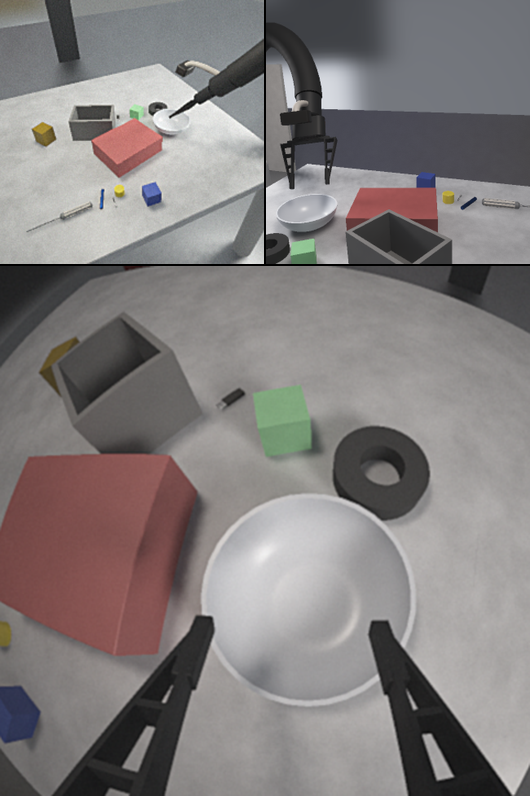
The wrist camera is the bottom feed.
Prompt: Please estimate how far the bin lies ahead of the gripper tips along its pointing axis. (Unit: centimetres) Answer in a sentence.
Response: To be level with the bin, the gripper must still advance 11.7 cm.

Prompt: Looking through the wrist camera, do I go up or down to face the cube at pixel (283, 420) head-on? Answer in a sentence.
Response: Aiming the end effector at the cube at pixel (283, 420) requires, in the camera image, a move up.

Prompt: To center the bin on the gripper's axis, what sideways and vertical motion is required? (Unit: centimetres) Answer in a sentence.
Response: In its own frame, the gripper should go toward the bin by 11.8 cm left and 10.0 cm up.

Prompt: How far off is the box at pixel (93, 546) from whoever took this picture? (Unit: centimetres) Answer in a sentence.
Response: In this image, the depth of the box at pixel (93, 546) is roughly 16.2 cm.

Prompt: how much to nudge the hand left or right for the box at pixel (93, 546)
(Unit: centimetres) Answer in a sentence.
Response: Lining my fingers up with the box at pixel (93, 546) takes a sideways move of 12.1 cm left.

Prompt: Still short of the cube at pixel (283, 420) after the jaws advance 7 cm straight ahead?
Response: Yes.

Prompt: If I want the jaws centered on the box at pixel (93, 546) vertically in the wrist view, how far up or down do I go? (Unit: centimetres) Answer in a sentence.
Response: In the wrist camera image, the vertical offset of the box at pixel (93, 546) from the gripper's pointing line is 1.3 cm up.

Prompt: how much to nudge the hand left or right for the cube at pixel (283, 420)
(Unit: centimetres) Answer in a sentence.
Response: Laterally, the cube at pixel (283, 420) lies away from the gripper tips by 0.8 cm left.

